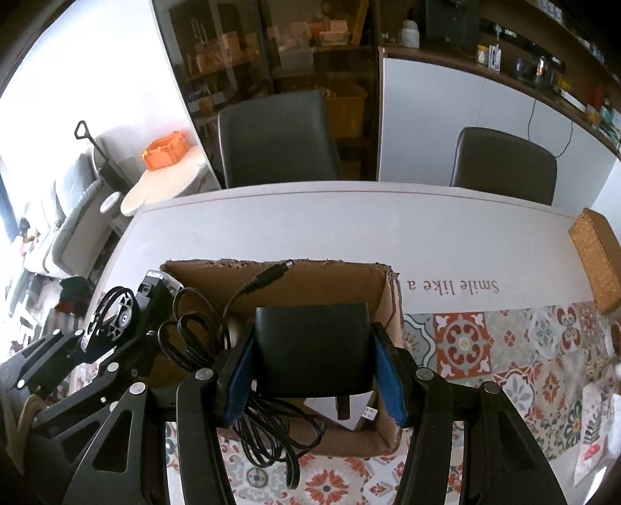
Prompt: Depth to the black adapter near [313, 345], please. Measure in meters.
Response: Approx. 0.101 m

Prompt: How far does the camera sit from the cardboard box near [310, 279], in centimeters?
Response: Approx. 22.1 cm

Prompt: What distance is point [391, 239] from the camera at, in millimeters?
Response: Approx. 400 mm

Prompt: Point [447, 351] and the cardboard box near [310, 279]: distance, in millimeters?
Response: Approx. 228 mm

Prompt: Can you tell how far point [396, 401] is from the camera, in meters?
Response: Approx. 0.071 m

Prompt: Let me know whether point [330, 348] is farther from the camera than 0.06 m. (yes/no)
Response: Yes

